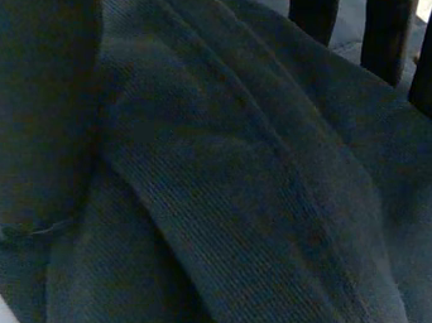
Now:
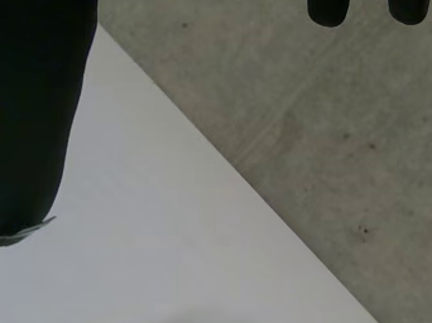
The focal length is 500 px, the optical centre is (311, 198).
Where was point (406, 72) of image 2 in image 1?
out of view
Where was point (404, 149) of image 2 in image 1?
out of view
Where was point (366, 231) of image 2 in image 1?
out of view
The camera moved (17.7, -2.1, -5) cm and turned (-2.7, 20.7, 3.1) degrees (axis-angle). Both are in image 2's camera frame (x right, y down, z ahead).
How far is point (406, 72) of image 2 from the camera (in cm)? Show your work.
In image 1: out of view, so can't triangulate
Depth by eye ≈ 66.3 cm
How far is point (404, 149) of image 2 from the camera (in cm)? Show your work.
In image 1: out of view, so can't triangulate
Depth by eye ≈ 66.9 cm
